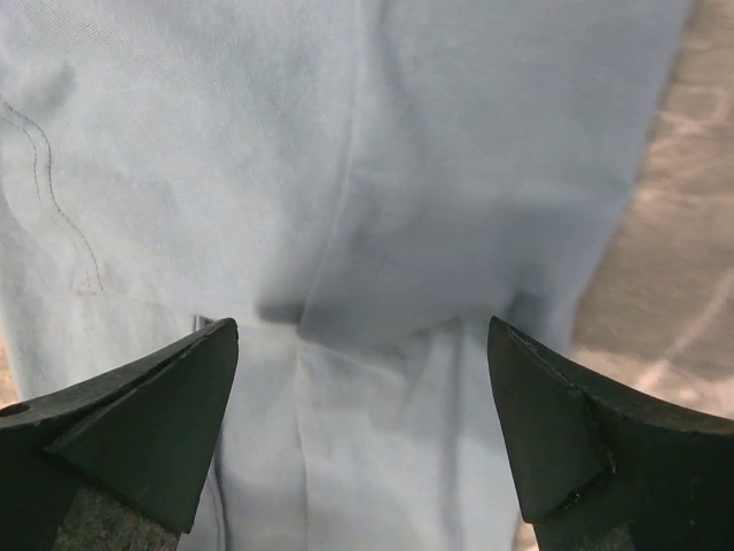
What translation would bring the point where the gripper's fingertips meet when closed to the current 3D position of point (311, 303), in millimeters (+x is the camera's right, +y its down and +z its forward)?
(-19, -7, 19)

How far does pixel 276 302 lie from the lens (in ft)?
0.565

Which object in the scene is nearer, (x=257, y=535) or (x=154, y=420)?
(x=154, y=420)

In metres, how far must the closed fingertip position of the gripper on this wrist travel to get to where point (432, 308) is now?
0.028

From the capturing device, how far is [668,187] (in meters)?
0.132

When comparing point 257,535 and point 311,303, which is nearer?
point 311,303

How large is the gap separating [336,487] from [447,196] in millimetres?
149

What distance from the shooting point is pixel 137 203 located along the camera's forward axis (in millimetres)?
175

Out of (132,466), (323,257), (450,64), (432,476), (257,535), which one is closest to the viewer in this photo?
(132,466)

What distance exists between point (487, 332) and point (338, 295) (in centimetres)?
5.4

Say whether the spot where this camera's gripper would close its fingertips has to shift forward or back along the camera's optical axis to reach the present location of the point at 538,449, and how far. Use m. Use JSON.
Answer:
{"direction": "back", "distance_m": 0.050}

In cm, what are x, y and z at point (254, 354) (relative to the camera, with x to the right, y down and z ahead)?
(-5.1, 3.4, 18.9)

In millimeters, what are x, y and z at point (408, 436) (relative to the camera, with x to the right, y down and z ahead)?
(13, 68, 186)

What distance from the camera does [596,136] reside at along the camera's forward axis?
12.9cm

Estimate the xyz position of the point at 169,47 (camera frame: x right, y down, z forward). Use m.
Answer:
(-0.071, -0.077, 0.153)

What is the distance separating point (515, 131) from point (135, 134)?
0.137m

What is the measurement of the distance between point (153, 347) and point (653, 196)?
21.1cm

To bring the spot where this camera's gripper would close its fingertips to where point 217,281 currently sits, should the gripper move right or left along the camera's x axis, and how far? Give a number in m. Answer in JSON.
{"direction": "left", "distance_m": 0.057}

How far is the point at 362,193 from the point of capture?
0.479ft

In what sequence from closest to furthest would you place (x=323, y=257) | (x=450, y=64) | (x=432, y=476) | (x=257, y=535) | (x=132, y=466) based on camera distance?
(x=132, y=466) → (x=450, y=64) → (x=323, y=257) → (x=432, y=476) → (x=257, y=535)

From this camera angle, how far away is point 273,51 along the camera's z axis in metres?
0.142

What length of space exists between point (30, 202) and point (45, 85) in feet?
0.180

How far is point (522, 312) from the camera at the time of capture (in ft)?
0.504

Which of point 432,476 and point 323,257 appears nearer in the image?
point 323,257

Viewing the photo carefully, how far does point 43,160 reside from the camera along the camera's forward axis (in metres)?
0.188

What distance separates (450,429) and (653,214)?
0.352 ft

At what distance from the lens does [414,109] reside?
13.5 centimetres
